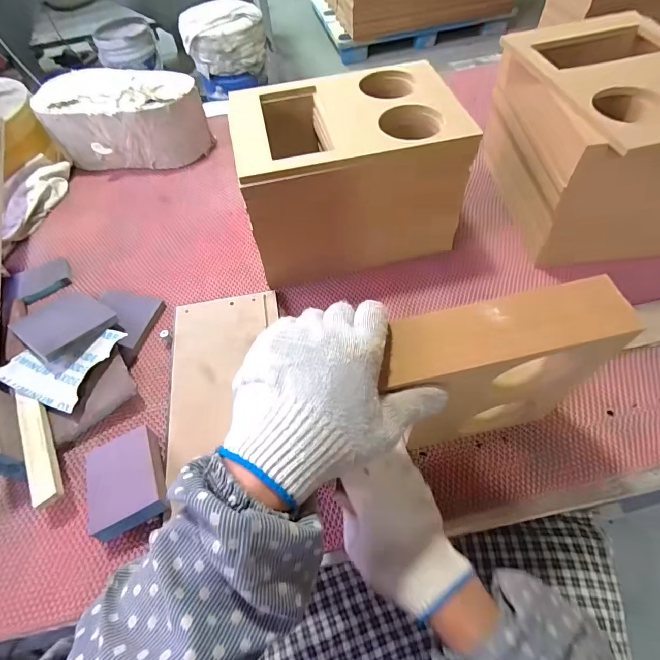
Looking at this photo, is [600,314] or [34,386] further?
[34,386]

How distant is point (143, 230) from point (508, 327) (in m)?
0.609

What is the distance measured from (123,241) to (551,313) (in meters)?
0.643

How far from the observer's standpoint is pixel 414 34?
2136 millimetres

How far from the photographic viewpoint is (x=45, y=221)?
698mm

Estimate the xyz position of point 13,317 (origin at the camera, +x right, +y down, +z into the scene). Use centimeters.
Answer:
(-45.1, -1.8, 56.6)

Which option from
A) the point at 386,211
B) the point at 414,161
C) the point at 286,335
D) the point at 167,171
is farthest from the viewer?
the point at 167,171

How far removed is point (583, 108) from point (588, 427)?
353mm

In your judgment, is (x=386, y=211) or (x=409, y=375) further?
(x=386, y=211)

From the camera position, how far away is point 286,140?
0.565m

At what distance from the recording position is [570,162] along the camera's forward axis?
0.438 metres

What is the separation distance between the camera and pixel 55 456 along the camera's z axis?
1.444ft

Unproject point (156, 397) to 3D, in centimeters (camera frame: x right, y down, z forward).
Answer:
(-22.2, 8.7, 50.8)

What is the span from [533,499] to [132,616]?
37.1 centimetres

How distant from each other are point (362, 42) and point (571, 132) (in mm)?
2133

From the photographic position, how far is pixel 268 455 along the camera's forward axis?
0.741 feet

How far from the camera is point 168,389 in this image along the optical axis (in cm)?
50.8

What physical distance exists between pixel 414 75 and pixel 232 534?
1.880 ft

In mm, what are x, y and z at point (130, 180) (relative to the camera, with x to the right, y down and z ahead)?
(-376, -281, 748)

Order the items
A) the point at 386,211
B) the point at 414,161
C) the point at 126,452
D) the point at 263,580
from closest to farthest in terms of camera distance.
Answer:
the point at 263,580
the point at 126,452
the point at 414,161
the point at 386,211

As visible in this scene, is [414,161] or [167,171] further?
[167,171]

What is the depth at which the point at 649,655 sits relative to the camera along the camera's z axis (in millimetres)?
863

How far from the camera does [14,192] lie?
718 mm
